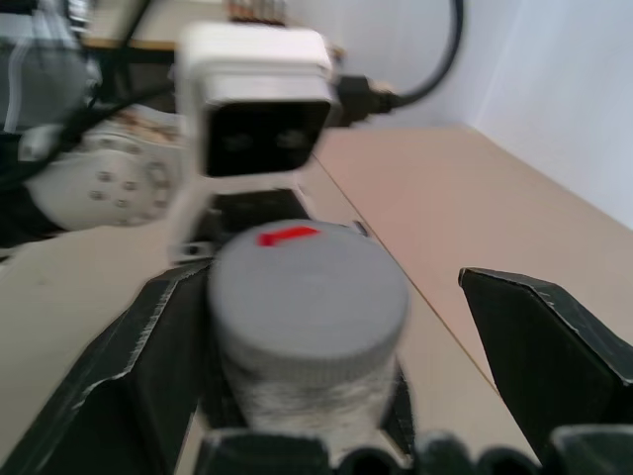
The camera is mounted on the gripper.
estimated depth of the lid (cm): 8.7
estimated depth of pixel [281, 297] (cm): 8.4
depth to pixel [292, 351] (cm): 7.4
